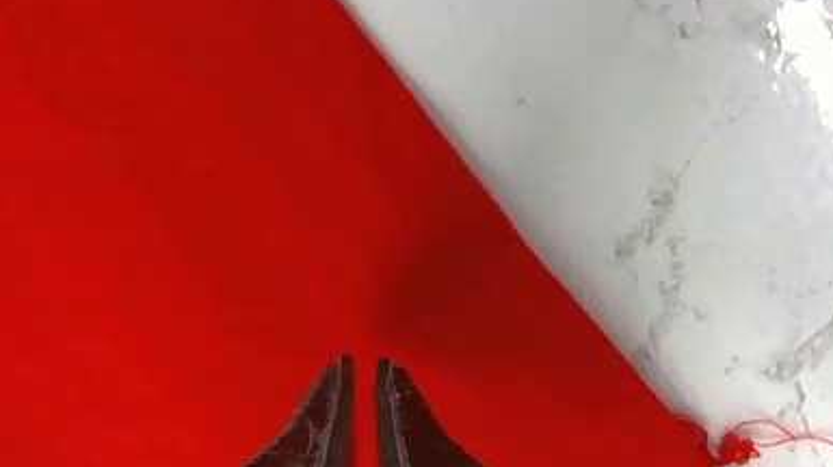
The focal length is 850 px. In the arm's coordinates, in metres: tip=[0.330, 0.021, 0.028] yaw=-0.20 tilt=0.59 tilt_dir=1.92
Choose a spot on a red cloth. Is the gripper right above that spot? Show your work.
Red cloth: pixel (59, 171)
Going straight down, the gripper lands at: (387, 350)
Offset right in the picture: about -0.068 m
Offset up in the picture: about 0.030 m
Picture right, in the arm's axes = (cos(yaw), sin(yaw)) = (cos(-0.20), sin(-0.20)) = (0.980, -0.199)
Picture up, in the arm's axes = (-sin(yaw), cos(yaw)) = (0.199, 0.980)
Move = offset right * picture right + offset up * picture up = -0.068 * (0.980, -0.199) + 0.030 * (0.199, 0.980) = (-0.061, 0.043) m
New position = tip + move = (0.330, 0.021) + (-0.061, 0.043) = (0.269, 0.064) m
Distance to move = sqrt((-0.061)^2 + 0.043^2) = 0.075 m
Lined up (within 0.02 m)? 0.075 >= 0.02, so no
